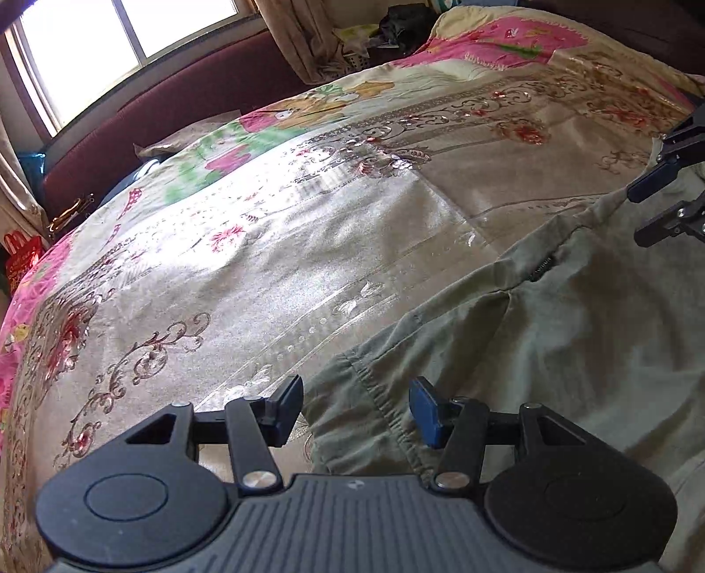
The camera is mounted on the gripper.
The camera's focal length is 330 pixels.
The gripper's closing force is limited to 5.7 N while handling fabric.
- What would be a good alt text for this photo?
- A robot gripper hovers near a grey-green garment lying on a shiny, flower-patterned bed cover by a window.
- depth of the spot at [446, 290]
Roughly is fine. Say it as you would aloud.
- two hundred three millimetres
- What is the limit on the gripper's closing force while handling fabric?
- The closing force is limited to 5.7 N.
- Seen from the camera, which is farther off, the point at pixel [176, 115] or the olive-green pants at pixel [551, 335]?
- the point at pixel [176, 115]
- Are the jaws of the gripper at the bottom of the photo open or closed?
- Open
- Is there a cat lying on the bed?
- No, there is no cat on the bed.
